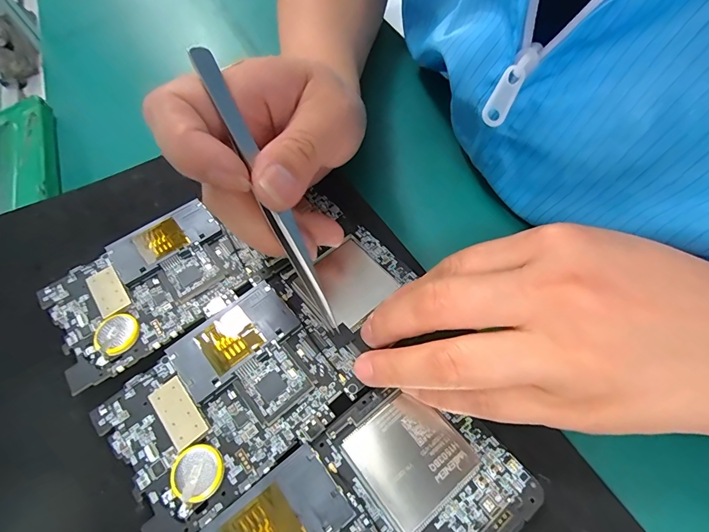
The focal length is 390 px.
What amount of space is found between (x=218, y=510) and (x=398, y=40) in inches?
12.92

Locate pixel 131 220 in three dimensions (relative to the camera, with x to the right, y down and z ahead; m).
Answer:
(-0.136, -0.028, 0.233)

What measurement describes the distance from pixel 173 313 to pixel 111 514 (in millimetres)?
85

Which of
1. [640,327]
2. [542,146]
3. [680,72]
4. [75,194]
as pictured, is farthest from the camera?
[75,194]

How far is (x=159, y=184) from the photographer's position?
24.8 centimetres

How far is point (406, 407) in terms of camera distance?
168 millimetres

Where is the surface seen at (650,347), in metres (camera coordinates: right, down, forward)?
(0.093, 0.025, 0.124)

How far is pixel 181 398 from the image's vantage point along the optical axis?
172 millimetres

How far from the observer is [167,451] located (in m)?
0.163

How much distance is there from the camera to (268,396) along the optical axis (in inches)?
6.86

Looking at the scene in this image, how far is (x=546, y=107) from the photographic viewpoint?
6.76 inches

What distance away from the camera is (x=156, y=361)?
0.603 ft

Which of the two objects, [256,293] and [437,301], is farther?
[256,293]

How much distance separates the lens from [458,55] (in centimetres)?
19.0

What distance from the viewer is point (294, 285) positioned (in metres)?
0.202

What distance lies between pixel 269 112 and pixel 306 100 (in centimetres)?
1.7

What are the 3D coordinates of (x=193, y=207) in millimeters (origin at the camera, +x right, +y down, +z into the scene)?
(-96, -35, 229)

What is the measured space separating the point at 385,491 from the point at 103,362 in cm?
14.0

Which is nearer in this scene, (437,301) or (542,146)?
(437,301)

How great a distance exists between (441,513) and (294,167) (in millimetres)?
143

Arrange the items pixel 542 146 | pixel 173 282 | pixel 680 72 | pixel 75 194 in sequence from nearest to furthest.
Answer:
pixel 680 72, pixel 542 146, pixel 173 282, pixel 75 194

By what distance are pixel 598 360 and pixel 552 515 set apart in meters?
0.071
